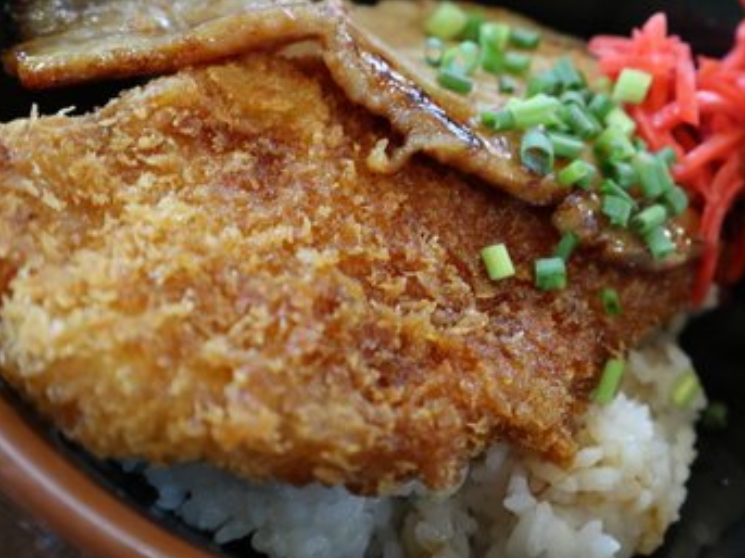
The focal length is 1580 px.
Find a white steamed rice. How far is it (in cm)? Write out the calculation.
Position in the image: (483, 511)
Endpoints: (161, 506), (687, 472)
Apparent size = sqrt((687 - 161)^2 + (506 - 472)^2) = 527 px
Real size: about 7.6 cm
Depth = focal length * real size / apparent size = 1580 * 7.6 / 527 = 22.8 cm
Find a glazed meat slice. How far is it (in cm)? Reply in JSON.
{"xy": [213, 7], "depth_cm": 24.0}
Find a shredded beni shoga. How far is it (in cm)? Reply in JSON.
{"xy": [706, 122], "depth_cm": 26.5}
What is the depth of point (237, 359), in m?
0.199
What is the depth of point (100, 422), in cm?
19.4
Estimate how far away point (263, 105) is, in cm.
22.7
